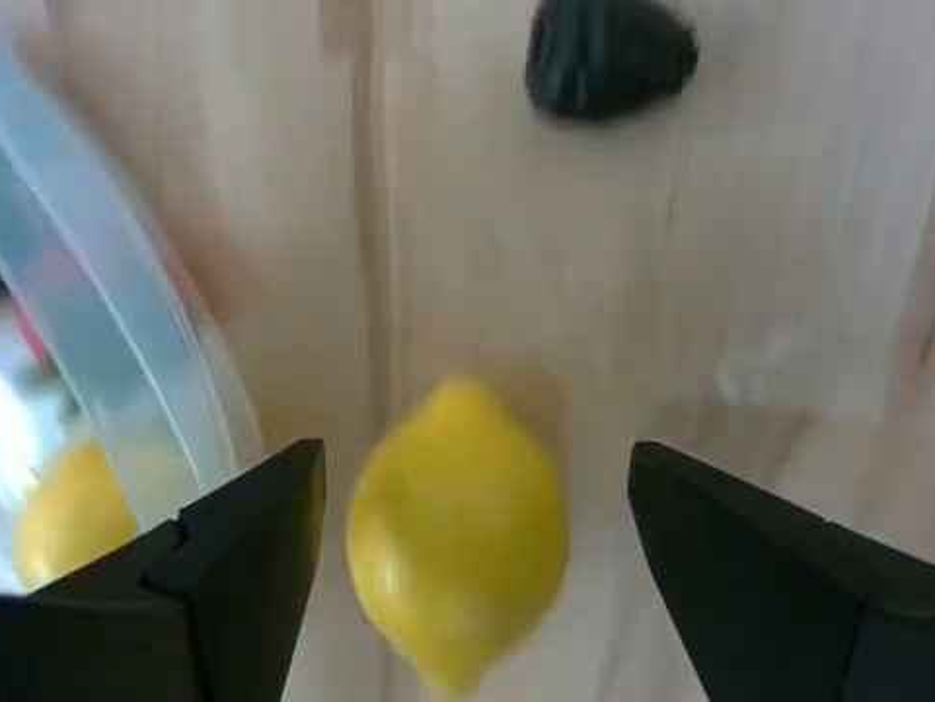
Which way, up or down in the wrist camera picture, should the jaws move so they point straight at the yellow lemon at pixel (458, 517)?
down
